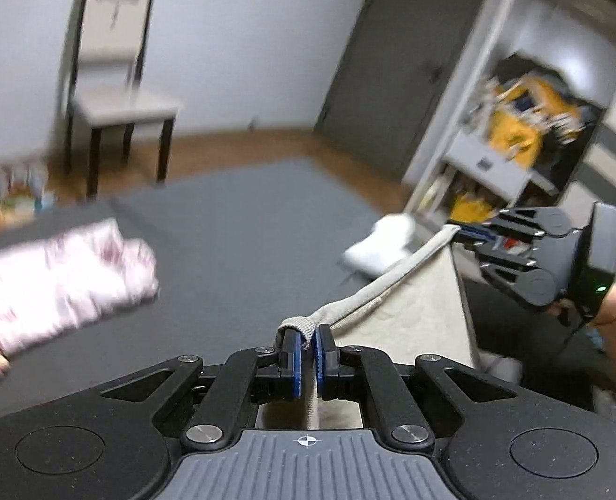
What's the z-distance of the point at 161,286 from the camera? Round it. -> 0.5 metres.
Tell me if the point at 145,170 is farther away than the point at 385,7. -> No.
is the point at 226,135 closer than 1.1 metres to the camera -> No.
Estimate the distance between the camera and the point at 337,122. Round it. -> 2.8 metres.
